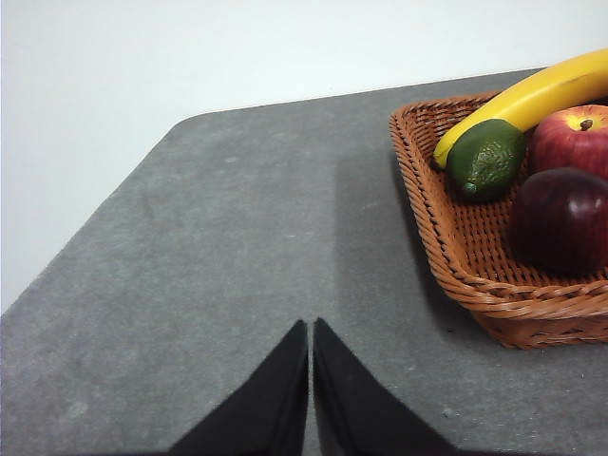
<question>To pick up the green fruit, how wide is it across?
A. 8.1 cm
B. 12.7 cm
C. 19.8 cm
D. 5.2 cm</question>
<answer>D. 5.2 cm</answer>
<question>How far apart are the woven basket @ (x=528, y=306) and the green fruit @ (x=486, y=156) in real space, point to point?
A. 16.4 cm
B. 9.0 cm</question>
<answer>A. 16.4 cm</answer>
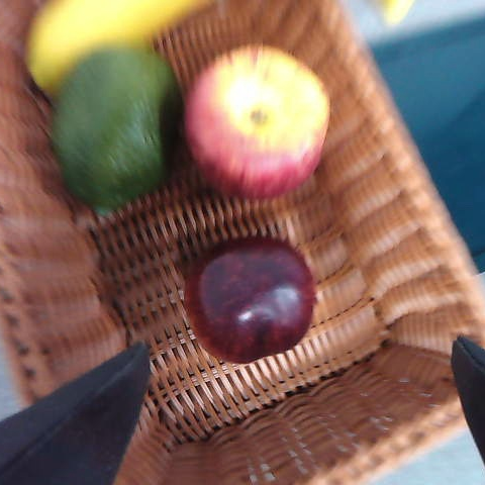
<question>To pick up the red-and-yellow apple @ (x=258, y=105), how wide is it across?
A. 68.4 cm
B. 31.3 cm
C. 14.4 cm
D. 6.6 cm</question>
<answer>D. 6.6 cm</answer>
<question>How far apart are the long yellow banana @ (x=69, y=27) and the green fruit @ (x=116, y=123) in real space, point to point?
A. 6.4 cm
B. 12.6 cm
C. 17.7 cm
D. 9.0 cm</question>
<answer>A. 6.4 cm</answer>
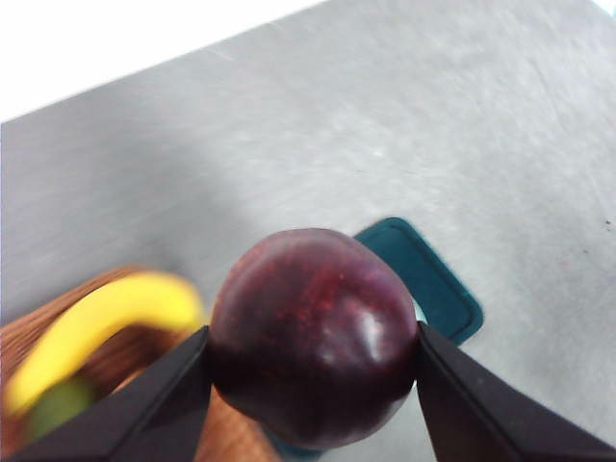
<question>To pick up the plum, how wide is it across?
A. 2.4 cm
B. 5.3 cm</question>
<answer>B. 5.3 cm</answer>
